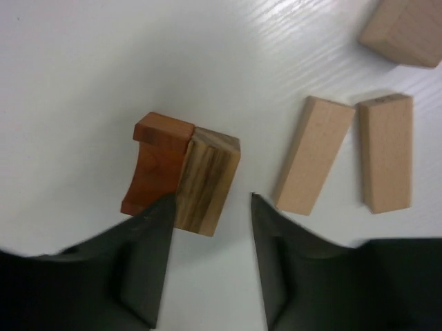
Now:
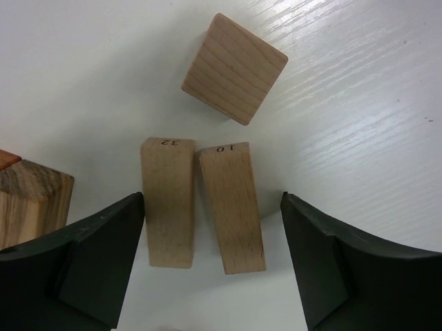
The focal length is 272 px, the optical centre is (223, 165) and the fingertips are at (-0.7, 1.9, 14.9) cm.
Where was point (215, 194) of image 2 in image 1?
[377, 139]
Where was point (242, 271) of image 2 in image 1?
[389, 209]
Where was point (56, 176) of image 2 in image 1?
[230, 138]
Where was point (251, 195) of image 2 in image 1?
[409, 137]
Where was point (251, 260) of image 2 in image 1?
[398, 198]
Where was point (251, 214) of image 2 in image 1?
[406, 155]
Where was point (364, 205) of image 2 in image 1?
out of view
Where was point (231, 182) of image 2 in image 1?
[393, 127]
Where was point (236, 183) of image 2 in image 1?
[397, 127]
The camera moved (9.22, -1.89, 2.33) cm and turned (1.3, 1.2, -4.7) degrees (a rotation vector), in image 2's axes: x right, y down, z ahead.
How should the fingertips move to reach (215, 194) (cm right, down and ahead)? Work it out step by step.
Same point in image 1: (377, 139)
Lens distortion: small
With the camera's turn undone = (377, 139) rotated by (-1.3, -1.2, 4.7) degrees = (371, 158)
Disparity in x = 371 − 215 = 156 px
Pixels from centre = 371 − 223 = 148 px
Depth = (focal length × move right − pixels from centre × move ahead) ÷ disparity = (272 × 9.22 − 148 × 2.33) ÷ 156 = (2507.84 − 344.84) ÷ 156 = 2163 ÷ 156 = 13.9 cm
Right of the camera = (x − centre x) × depth ÷ focal length = (215 − 223) × 13.9 ÷ 272 = -0.4 cm
Down from the camera = (y − centre y) × depth ÷ focal length = (194 − 165) × 13.9 ÷ 272 = 1.5 cm
Offset = (right, down, depth) − fingertips = (-0.4, 1.5, 13.9) − (-0.7, 1.9, 14.9) = (0.3, -0.4, -1.0) cm
Between the fingers? maybe
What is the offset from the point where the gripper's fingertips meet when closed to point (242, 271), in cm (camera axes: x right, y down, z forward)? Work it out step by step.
Same point in image 1: (389, 209)
Lens distortion: small
With the camera's turn undone = (389, 209) rotated by (-1.3, -1.2, 4.7) degrees = (378, 228)
Disparity in x = 378 − 242 = 136 px
Pixels from centre = 378 − 223 = 155 px
Depth = (focal length × move right − pixels from centre × move ahead) ÷ disparity = (272 × 9.22 − 155 × 2.33) ÷ 136 = (2507.84 − 361.15) ÷ 136 = 2146.69 ÷ 136 = 15.8 cm
Right of the camera = (x − centre x) × depth ÷ focal length = (242 − 223) × 15.8 ÷ 272 = 1.1 cm
Down from the camera = (y − centre y) × depth ÷ focal length = (271 − 165) × 15.8 ÷ 272 = 6.2 cm
Offset = (right, down, depth) − fingertips = (1.1, 6.2, 15.8) − (-0.7, 1.9, 14.9) = (1.8, 4.3, 0.9) cm
Between the fingers? no
